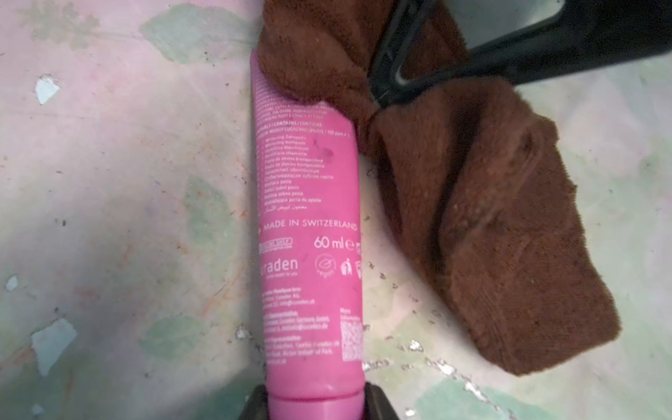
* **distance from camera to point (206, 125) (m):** 0.116
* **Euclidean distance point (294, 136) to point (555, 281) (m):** 0.099
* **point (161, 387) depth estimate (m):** 0.091
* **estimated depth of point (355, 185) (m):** 0.099
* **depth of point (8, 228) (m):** 0.098
